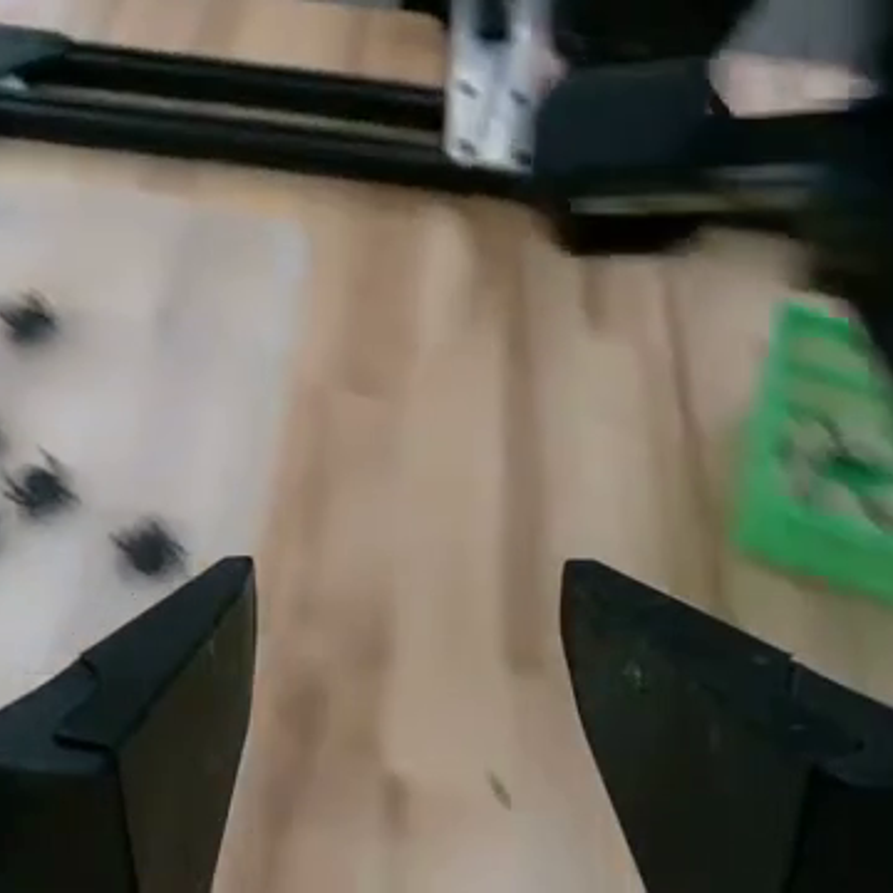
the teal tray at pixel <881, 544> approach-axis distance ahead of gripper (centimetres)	17.8
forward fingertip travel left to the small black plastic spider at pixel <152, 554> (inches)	7.9
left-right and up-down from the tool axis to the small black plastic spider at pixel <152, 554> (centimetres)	left: 8.8 and down: 9.7
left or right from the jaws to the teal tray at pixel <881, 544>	right
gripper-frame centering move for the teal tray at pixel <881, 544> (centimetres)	right: 19.6 and down: 8.0
